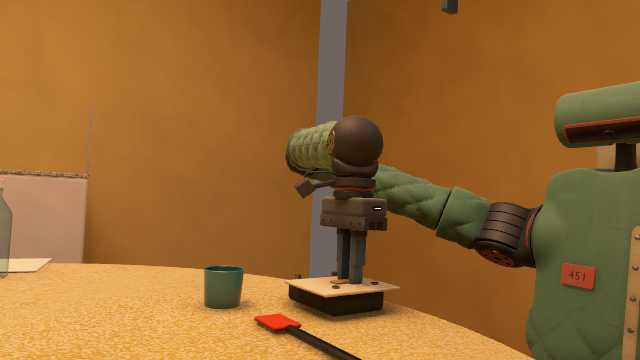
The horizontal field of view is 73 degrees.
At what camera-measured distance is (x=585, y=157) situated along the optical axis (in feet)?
7.129

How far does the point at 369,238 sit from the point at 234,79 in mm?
1599

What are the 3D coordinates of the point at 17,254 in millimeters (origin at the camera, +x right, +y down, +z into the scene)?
(-1319, 325, 1885)

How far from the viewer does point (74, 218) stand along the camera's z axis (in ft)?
6.600

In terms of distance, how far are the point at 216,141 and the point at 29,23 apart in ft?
4.073

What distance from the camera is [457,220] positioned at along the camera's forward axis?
1.017 m

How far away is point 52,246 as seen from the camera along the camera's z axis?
1960 mm

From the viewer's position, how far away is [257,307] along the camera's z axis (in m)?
0.653

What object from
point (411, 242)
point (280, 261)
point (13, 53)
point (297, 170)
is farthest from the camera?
point (280, 261)

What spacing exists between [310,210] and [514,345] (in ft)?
5.602

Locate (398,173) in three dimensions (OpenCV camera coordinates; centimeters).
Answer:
(19.9, -1.6, 109.5)

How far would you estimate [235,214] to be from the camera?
10.151ft

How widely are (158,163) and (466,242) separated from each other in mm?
2258

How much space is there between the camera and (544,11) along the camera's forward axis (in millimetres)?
2395

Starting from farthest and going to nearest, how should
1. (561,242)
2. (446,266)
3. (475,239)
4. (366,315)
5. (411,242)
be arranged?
(411,242)
(446,266)
(475,239)
(561,242)
(366,315)

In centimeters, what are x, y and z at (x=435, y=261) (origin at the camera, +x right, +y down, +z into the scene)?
(77.5, 54.7, 290.1)

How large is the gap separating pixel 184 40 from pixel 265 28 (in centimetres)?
64.6

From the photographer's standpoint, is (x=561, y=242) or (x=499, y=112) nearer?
(x=561, y=242)

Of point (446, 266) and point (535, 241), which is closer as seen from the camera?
point (535, 241)

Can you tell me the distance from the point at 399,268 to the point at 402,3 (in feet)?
6.591

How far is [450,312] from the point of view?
9.108 feet

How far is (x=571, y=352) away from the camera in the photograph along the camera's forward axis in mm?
812

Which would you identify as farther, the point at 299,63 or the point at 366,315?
the point at 299,63
